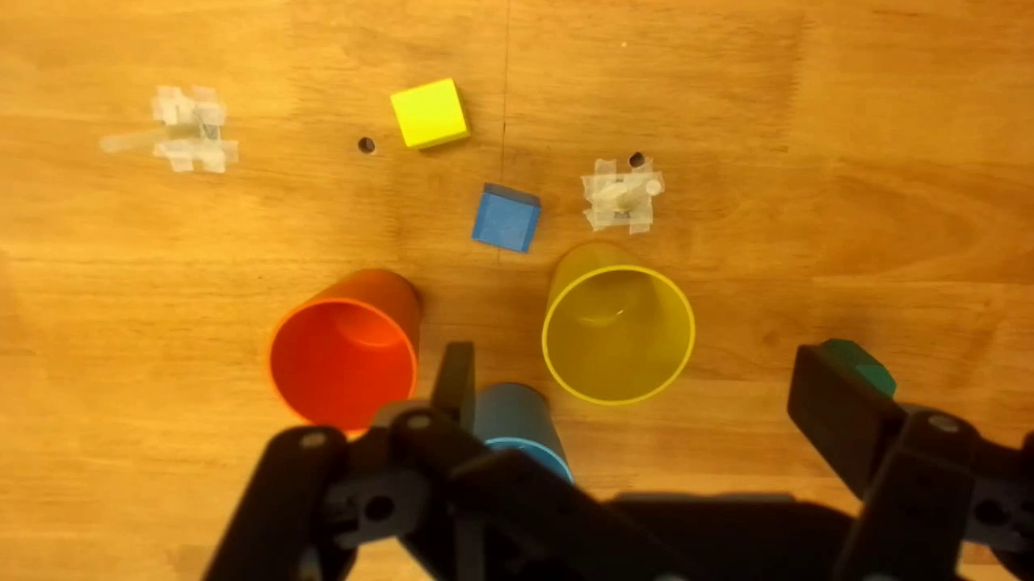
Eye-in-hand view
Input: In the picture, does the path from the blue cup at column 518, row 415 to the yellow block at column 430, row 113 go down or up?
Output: Up
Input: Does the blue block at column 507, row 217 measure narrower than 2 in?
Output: Yes
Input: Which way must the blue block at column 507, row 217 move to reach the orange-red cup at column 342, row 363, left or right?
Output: Left
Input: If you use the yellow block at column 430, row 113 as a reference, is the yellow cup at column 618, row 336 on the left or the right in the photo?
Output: Right
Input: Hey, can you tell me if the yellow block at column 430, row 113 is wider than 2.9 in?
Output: No
